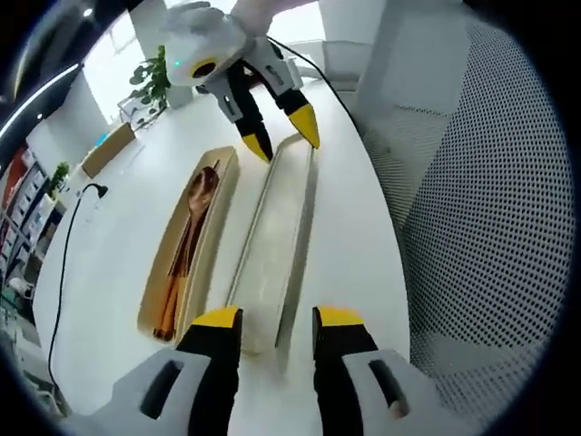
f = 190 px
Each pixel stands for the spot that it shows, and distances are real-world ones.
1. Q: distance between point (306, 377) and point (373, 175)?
Approx. 20.0 cm
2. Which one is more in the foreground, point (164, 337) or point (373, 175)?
Point (164, 337)
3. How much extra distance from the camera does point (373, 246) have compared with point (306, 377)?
Approx. 4.9 cm
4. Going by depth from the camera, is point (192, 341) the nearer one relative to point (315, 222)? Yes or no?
Yes
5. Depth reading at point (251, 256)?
Approx. 16.1 cm
